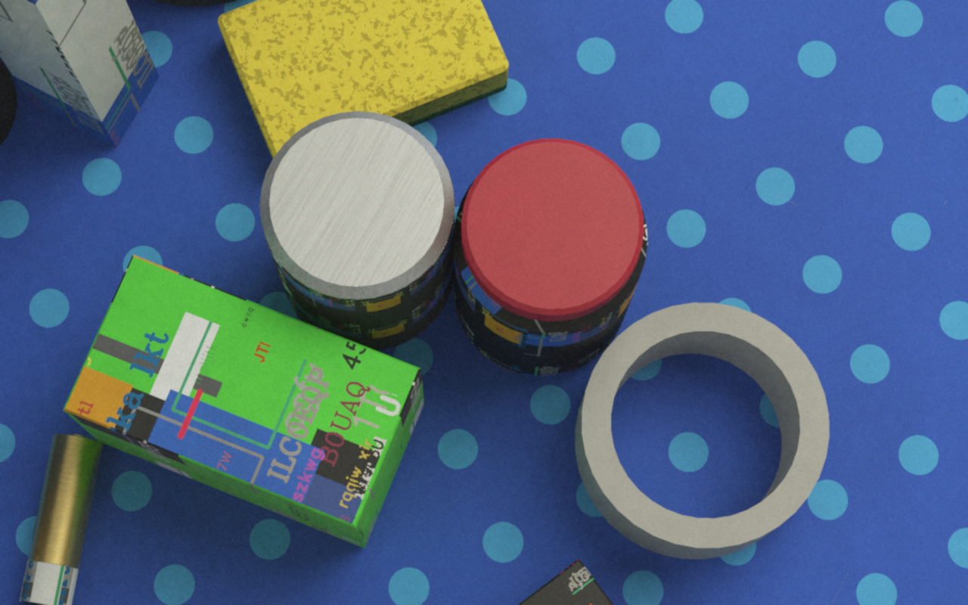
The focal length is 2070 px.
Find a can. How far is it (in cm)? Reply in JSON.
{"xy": [361, 228], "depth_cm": 78.0}
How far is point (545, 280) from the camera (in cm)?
76.8
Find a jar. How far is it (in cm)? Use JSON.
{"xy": [547, 255], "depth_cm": 77.0}
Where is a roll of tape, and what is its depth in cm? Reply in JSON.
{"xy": [747, 353], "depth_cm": 85.2}
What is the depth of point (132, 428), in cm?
79.0
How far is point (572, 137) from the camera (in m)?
0.90
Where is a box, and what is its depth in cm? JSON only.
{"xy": [247, 400], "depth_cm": 79.3}
